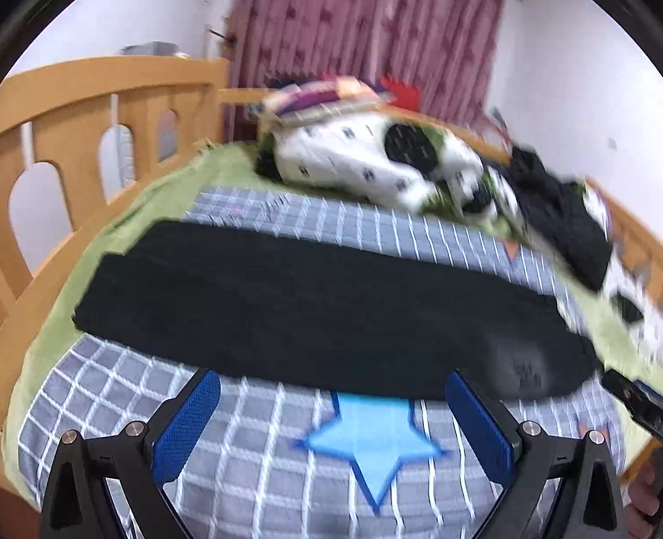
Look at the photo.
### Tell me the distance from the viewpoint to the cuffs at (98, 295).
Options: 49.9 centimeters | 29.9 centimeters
29.9 centimeters

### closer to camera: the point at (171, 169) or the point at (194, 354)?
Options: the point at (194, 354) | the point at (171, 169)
the point at (194, 354)

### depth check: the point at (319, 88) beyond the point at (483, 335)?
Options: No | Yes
Yes

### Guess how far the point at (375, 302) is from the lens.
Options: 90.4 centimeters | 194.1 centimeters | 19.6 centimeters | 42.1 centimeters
42.1 centimeters

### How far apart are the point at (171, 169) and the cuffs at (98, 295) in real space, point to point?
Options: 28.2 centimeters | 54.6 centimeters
54.6 centimeters

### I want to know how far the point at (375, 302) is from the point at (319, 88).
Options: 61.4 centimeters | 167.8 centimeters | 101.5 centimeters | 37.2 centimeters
61.4 centimeters

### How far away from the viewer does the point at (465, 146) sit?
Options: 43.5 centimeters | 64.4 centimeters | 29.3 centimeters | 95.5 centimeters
64.4 centimeters

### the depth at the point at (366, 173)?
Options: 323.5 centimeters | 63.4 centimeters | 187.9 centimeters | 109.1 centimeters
63.4 centimeters

